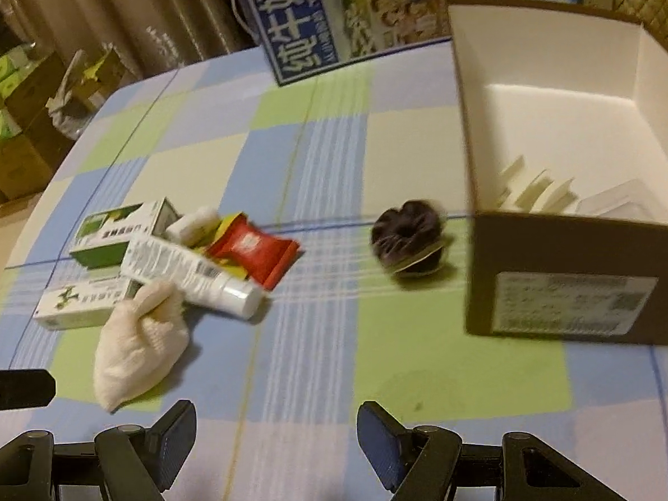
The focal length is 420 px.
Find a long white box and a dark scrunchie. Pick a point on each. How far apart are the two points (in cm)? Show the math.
Long white box: at (84, 302), depth ≈ 37.4 cm
Dark scrunchie: at (409, 243), depth ≈ 28.1 cm
Offset in the image plane ≈ 27.8 cm
Depth offset = 37.4 − 28.1 = 9.3 cm
Total distance = √(offset in the image plane² + depth offset²) = √(27.8² + 9.3²) = 29.3 cm
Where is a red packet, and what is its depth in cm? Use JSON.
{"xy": [256, 249], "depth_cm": 34.7}
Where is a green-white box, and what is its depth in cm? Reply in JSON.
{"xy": [120, 232], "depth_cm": 40.4}
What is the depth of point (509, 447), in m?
0.08
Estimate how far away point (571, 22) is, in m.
0.29
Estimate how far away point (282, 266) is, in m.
0.35
